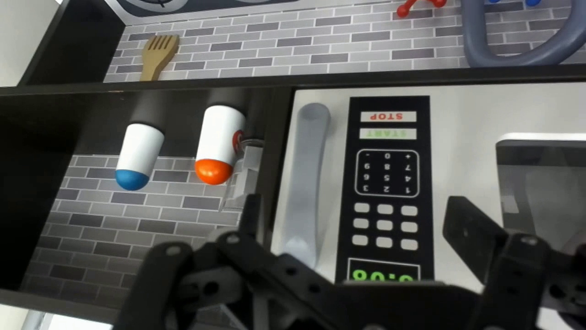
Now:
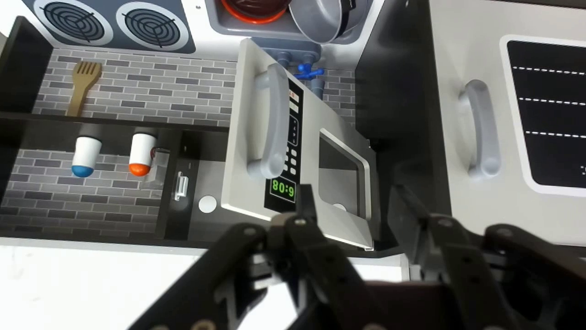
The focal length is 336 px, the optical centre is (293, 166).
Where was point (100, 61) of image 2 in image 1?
[177, 33]
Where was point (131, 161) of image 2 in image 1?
[199, 156]
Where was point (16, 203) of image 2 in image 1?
[58, 232]
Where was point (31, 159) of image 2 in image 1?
[85, 168]
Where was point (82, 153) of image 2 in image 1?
[133, 151]
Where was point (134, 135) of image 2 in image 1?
[207, 110]
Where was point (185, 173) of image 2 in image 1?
hidden
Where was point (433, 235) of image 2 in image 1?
on the gripper
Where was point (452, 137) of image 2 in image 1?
out of view
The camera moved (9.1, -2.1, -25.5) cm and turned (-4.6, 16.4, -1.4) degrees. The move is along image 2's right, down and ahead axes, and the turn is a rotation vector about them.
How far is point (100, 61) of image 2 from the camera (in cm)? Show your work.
Same point in image 1: (177, 33)
Lens distortion: small
Corrected for the turn = (177, 33) rotated by (4.6, -16.4, 1.4) degrees = (50, -29)
Shift in y = -29 − 61 = -90 px
Pixels from centre = -29 − 166 = -195 px
Depth = (focal length × move down − pixels from centre × move ahead) / shift = (336 × (-2.1) − (-195) × (-25.5)) / (-90) = (-705.6 − 4972.5) / (-90) = -5678.1 / (-90) = 63.1 cm
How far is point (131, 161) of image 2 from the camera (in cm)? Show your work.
Same point in image 1: (199, 156)
Lens distortion: small
Corrected for the turn = (199, 156) rotated by (4.6, -16.4, 1.4) degrees = (82, 122)
Shift in x = 82 − 131 = -49 px
Pixels from centre = 82 − 293 = -211 px
Depth = (focal length × move right − pixels from centre × move ahead) / shift = (336 × 9.1 − (-211) × (-25.5)) / (-49) = (3057.6 − 5380.5) / (-49) = -2322.9 / (-49) = 47.4 cm
